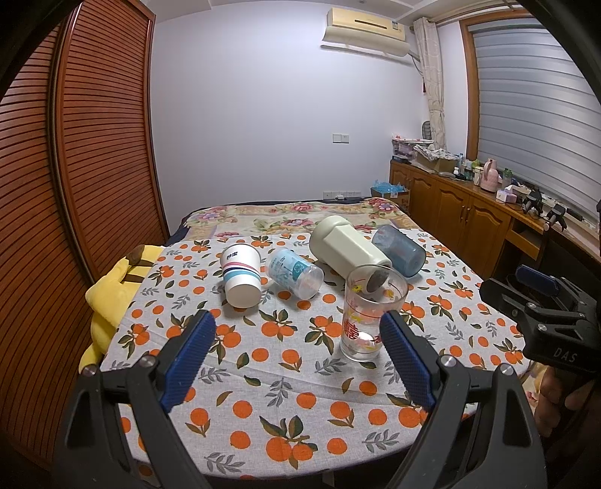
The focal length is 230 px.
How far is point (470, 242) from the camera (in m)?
1.300
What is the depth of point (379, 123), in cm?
204.5
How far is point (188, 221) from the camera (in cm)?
126.3
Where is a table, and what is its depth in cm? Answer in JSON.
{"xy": [301, 376], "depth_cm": 23.2}
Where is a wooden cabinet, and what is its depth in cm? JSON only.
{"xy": [470, 214], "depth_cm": 127.6}
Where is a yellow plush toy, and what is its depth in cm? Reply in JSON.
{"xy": [112, 286], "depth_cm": 43.5}
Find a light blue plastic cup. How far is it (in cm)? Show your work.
Position in the image: (294, 273)
Edge pixels: (267, 257), (318, 289)
Apparent span = √((318 − 267)² + (289 − 257)²) = 60 px
Actual span ≈ 9.4 cm
Depth = focal length × actual span / apparent span = 230 × 9.4 / 60 = 36.0 cm
